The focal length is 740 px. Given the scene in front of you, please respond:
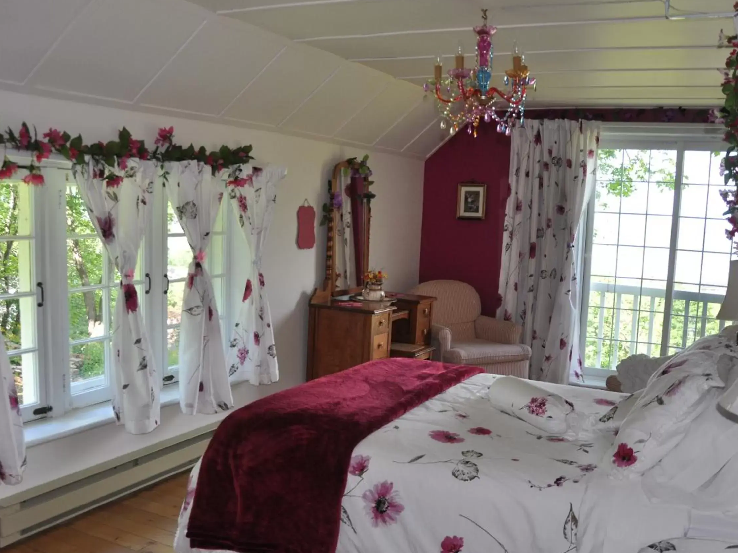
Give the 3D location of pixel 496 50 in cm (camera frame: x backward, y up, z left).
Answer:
(-394, 120, -67)

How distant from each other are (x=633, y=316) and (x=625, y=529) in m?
4.04

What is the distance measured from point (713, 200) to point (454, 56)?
286 centimetres

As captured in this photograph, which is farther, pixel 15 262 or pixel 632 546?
pixel 15 262

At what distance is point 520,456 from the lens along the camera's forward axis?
2.71 metres

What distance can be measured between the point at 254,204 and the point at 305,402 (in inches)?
69.7

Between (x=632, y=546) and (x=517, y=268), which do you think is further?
(x=517, y=268)

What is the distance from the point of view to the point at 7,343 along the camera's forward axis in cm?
340

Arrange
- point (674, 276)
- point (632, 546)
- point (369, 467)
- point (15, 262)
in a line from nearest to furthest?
point (632, 546) < point (369, 467) < point (15, 262) < point (674, 276)

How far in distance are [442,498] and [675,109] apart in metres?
4.35

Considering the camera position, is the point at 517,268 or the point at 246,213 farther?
the point at 517,268

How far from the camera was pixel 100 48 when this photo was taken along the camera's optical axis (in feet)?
10.6

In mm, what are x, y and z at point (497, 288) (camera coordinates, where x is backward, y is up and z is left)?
(-6414, -103, -1118)

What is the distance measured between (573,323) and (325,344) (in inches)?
84.3

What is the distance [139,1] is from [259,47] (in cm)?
84

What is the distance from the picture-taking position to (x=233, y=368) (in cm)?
467

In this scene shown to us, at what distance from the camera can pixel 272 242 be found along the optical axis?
16.0 feet

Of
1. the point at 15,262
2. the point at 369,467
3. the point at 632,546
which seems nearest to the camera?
the point at 632,546

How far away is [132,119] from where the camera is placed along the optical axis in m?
3.78

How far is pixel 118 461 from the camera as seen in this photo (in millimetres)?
3761

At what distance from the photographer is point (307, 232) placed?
5173 millimetres

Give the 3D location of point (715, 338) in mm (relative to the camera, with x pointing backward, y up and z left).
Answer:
(-3364, -281, -1575)

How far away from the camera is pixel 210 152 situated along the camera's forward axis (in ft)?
14.0
